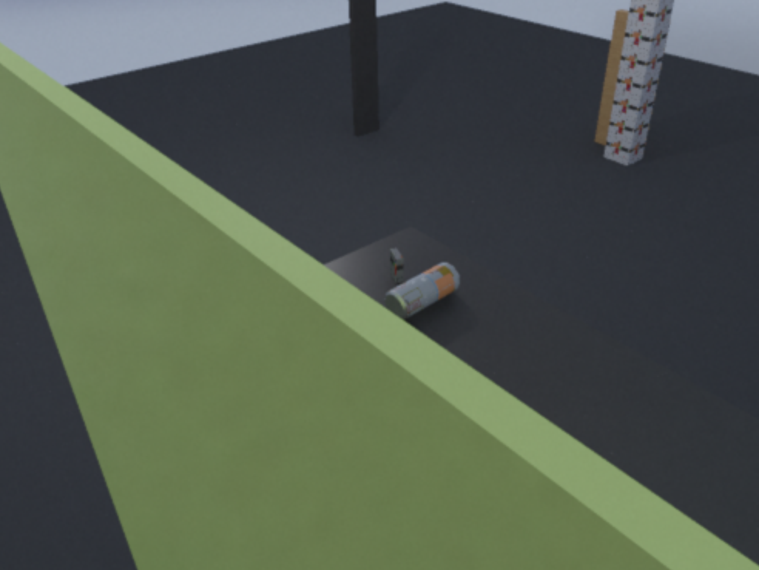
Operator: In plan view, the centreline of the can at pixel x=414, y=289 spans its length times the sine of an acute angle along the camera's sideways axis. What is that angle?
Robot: 49 degrees
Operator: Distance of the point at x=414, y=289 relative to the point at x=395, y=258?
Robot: 0.099m
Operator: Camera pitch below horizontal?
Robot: 35 degrees
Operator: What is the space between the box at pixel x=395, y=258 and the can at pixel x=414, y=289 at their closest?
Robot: 0.042m
